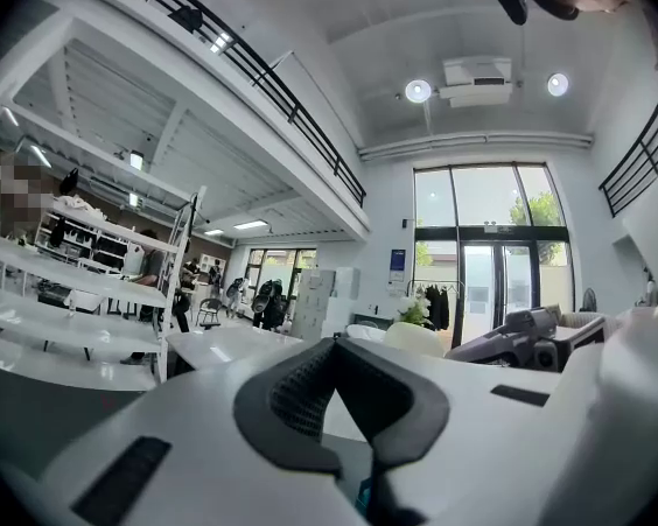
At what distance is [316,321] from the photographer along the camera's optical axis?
11.906 feet

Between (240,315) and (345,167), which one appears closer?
(345,167)

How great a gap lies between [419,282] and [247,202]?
3864 mm

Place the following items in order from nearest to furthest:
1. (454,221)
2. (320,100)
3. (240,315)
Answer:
(320,100), (454,221), (240,315)

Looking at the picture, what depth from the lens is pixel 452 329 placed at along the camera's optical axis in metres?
2.88

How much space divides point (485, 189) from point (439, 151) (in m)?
1.47

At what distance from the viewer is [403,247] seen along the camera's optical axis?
11.477 ft

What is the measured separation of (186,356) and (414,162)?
5.09m

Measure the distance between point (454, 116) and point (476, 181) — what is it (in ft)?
5.67

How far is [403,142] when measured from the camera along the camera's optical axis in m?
3.52

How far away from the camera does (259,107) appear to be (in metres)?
1.31

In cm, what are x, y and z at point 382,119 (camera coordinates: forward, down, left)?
(375.4, -380.8, -139.9)

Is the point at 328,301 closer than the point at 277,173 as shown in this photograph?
No

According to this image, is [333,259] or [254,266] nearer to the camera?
[333,259]

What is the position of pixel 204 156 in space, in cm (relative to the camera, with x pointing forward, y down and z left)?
(202.4, -152.7, 182.6)

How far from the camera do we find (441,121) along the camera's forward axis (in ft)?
10.47

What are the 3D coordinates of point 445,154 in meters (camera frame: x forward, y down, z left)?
(3.360, -2.610, -2.808)

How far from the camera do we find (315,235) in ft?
15.27

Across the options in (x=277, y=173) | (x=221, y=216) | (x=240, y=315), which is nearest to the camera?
(x=277, y=173)

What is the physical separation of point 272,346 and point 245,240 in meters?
5.93

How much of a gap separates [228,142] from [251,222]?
1971mm

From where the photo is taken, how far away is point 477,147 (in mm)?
2909

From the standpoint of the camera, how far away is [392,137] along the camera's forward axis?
4030 millimetres
